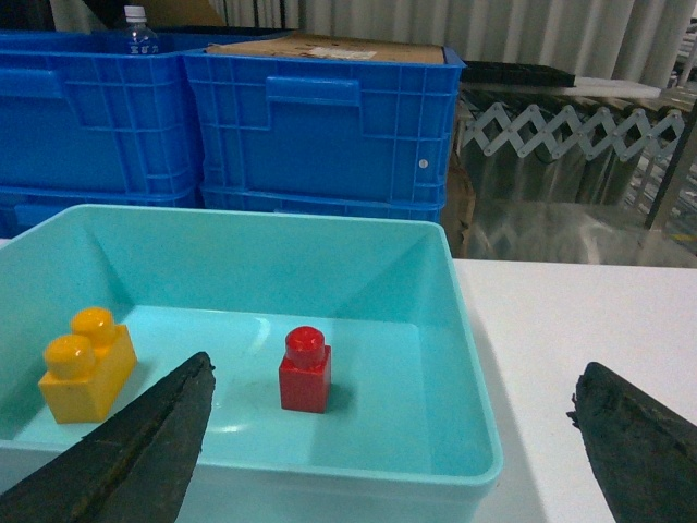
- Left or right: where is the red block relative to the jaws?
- left
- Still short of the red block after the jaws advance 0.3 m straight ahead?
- No
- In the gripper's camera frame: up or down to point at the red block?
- Move the hand down.
